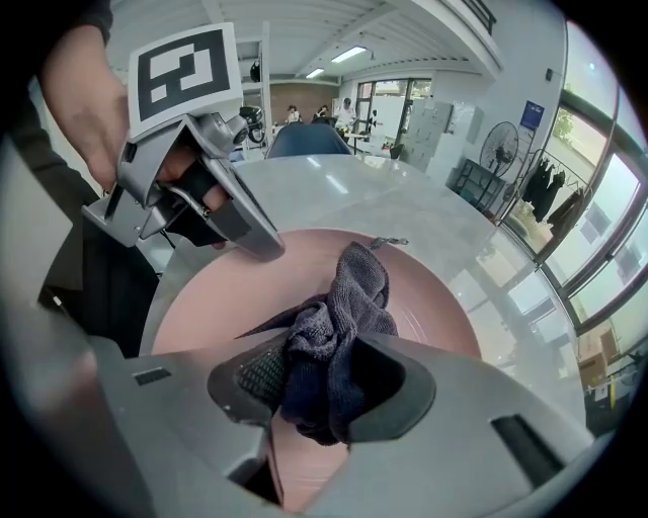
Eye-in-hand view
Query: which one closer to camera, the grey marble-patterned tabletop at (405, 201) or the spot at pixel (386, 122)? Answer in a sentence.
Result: That would be the grey marble-patterned tabletop at (405, 201).
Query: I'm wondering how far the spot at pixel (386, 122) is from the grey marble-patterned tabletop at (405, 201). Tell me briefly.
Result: Best guess: 210.9 inches.
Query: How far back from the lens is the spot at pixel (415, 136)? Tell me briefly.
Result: Approximately 92.7 inches.
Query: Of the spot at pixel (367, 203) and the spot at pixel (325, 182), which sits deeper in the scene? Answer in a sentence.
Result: The spot at pixel (325, 182) sits farther back.
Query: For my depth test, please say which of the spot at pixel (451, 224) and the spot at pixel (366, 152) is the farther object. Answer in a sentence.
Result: The spot at pixel (366, 152), it's more distant.
